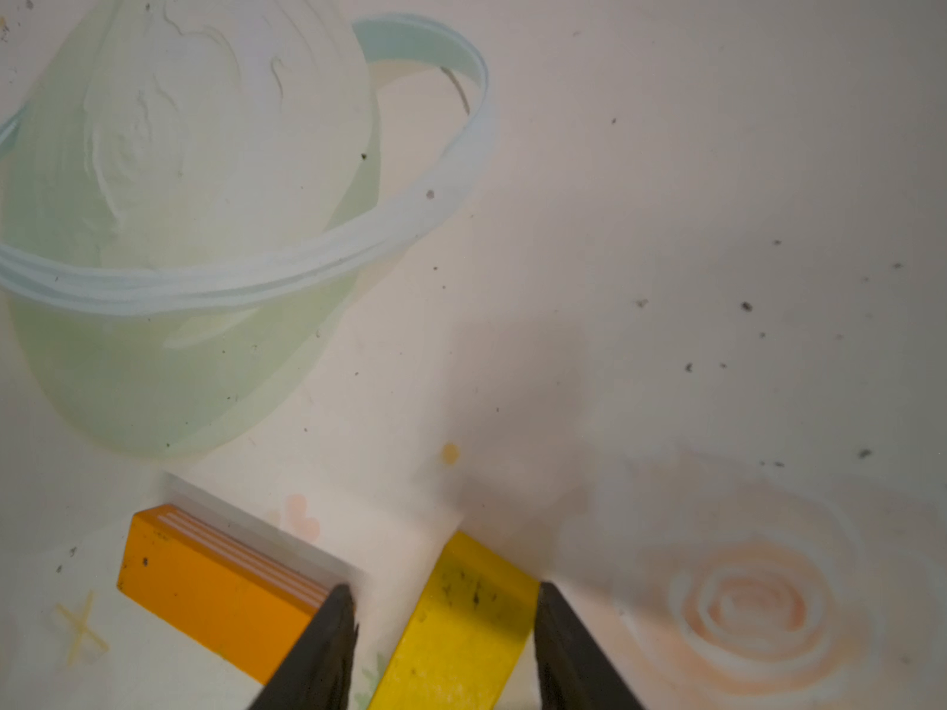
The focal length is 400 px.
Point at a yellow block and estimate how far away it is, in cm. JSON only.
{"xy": [462, 642], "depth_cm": 11.3}
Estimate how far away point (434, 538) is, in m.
0.13
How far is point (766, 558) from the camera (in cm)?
10.4
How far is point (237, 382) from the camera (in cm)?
15.1
